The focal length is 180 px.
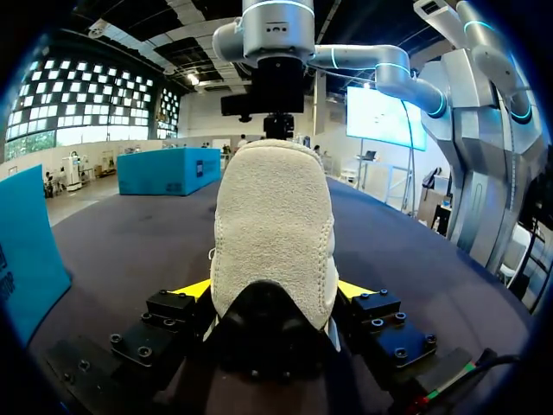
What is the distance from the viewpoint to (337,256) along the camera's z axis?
0.231 meters

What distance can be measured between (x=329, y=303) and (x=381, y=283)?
0.450ft

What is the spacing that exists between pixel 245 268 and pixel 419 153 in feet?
12.821

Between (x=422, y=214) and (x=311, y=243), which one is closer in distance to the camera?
(x=311, y=243)

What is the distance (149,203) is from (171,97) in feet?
25.721

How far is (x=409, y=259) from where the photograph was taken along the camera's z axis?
0.702ft

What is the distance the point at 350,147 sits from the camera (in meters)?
4.456

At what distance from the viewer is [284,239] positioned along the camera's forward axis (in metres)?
0.080

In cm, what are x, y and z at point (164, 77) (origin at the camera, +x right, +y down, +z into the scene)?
(-424.8, -519.0, 463.0)

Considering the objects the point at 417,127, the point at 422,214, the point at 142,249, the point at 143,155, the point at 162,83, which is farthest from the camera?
the point at 162,83

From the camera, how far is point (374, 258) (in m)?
0.222

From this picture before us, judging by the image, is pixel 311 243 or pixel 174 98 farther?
pixel 174 98

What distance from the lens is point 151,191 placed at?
0.473 metres

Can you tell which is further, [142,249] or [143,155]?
[143,155]

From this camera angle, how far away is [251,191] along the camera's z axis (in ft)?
0.284

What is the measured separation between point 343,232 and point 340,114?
245.56 inches

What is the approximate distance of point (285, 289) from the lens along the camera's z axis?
7.5 centimetres

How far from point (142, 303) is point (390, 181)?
11.717 feet

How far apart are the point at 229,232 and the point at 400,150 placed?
13.180 feet

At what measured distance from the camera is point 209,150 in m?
0.636

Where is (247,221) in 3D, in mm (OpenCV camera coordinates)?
(-13, 5, 84)

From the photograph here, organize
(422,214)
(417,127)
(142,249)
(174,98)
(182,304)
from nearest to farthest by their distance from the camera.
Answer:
(182,304), (142,249), (417,127), (422,214), (174,98)

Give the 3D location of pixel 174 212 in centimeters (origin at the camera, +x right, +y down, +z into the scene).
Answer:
(-21.4, 0.1, 35.2)
